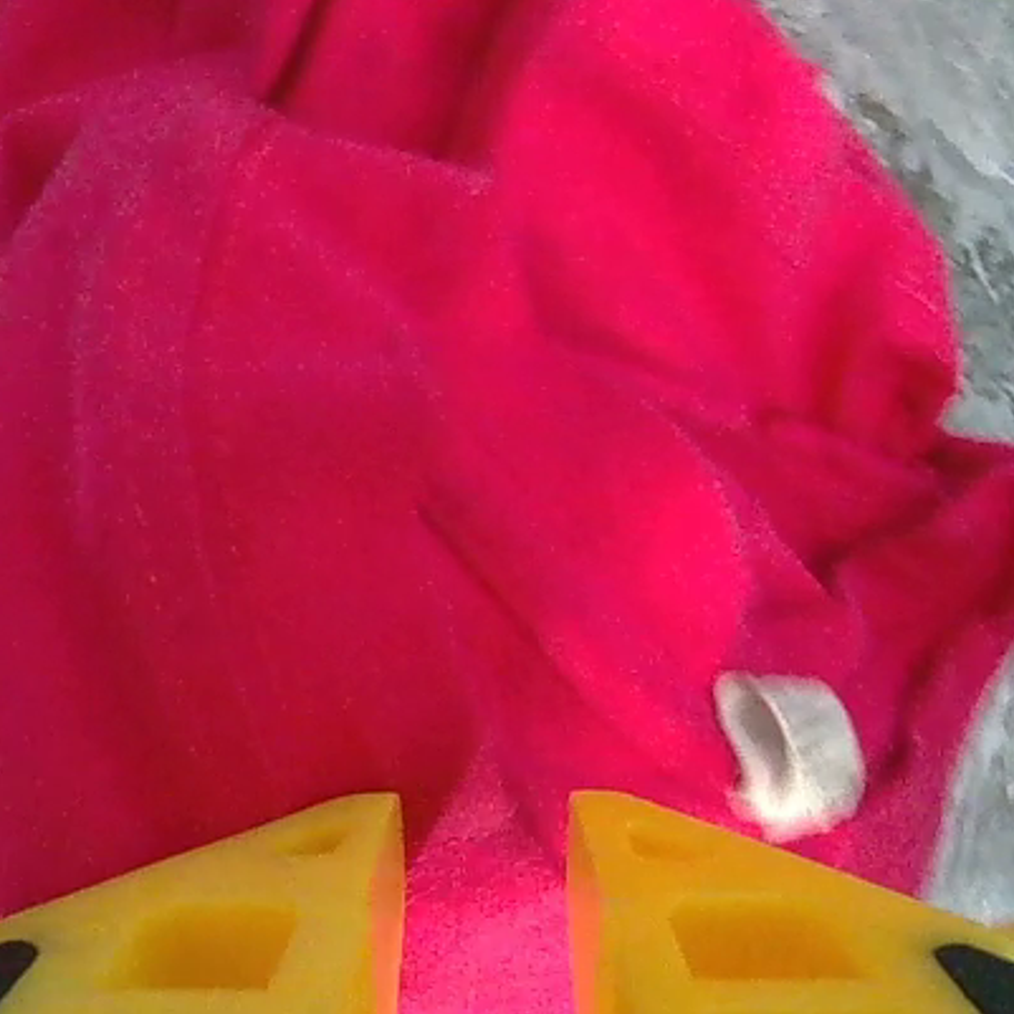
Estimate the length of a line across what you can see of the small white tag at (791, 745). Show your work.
Real size: about 2.0 cm
Opposite edges: (780, 678), (806, 832)
Size in pixels = sqrt((806 - 780)^2 + (832 - 678)^2) = 156 px
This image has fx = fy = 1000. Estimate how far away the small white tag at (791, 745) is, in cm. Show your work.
Depth = focal length * real size / size in pixels = 1000 * 2.0 / 156 = 12.8 cm
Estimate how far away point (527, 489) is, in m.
0.10
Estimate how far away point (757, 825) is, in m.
0.12
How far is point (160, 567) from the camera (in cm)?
8.9
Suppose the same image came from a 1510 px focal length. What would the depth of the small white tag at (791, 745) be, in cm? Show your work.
Depth = focal length * real size / size in pixels = 1510 * 2.0 / 156 = 19.4 cm
